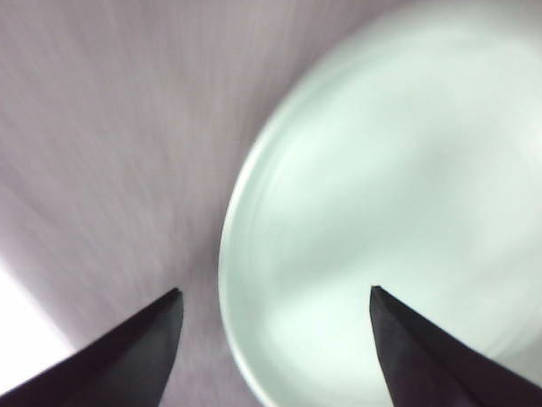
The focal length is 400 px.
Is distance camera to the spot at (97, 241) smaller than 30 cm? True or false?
true
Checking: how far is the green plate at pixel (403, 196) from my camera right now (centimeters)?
18 cm
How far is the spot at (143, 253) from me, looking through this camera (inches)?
7 in
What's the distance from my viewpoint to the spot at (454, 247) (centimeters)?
19 cm
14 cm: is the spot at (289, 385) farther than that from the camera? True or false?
true
